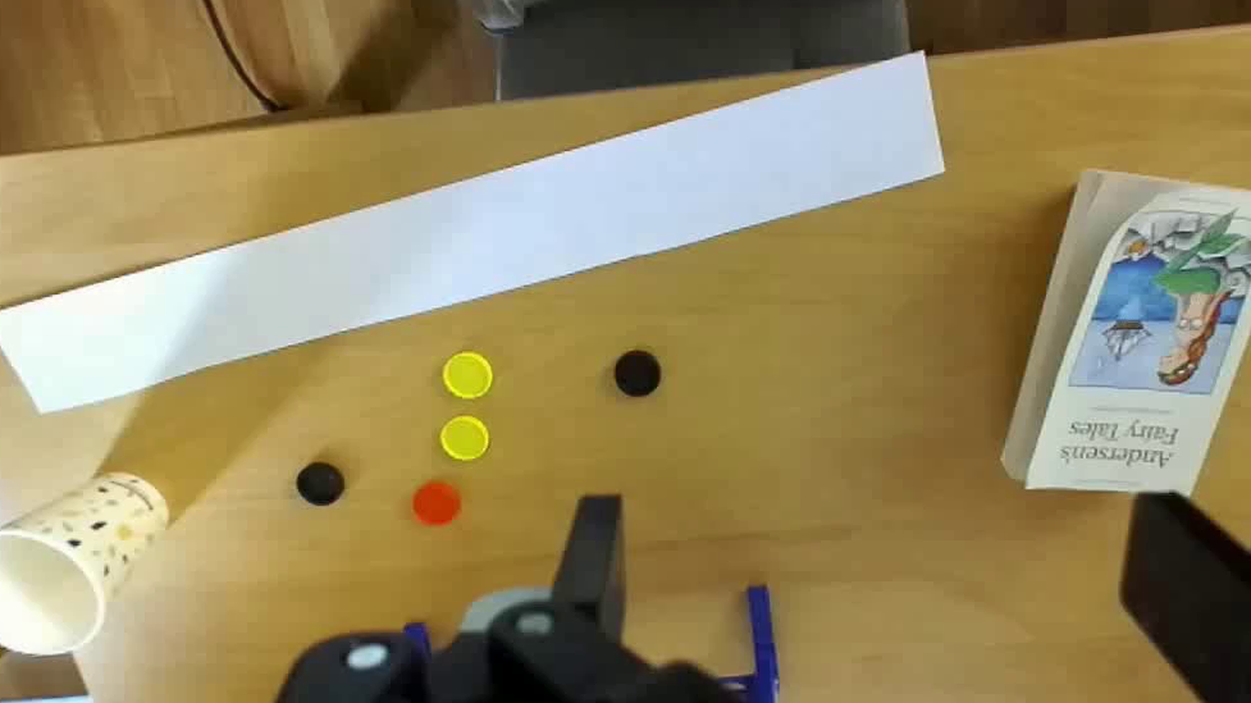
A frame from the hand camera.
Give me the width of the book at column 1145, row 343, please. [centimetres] In reality, the book at column 1145, row 343 is 12.7 centimetres wide.
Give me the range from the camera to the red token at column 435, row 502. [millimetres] Looking through the camera, the red token at column 435, row 502 is about 681 millimetres away.
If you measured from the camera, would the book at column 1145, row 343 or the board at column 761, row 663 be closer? Between the book at column 1145, row 343 and the board at column 761, row 663, the lens is nearest to the book.
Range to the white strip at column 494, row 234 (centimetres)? From the lens, the white strip at column 494, row 234 is about 60.8 centimetres away.
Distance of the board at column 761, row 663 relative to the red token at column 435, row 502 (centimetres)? A straight line from the red token at column 435, row 502 to the board at column 761, row 663 would be 26.2 centimetres long.
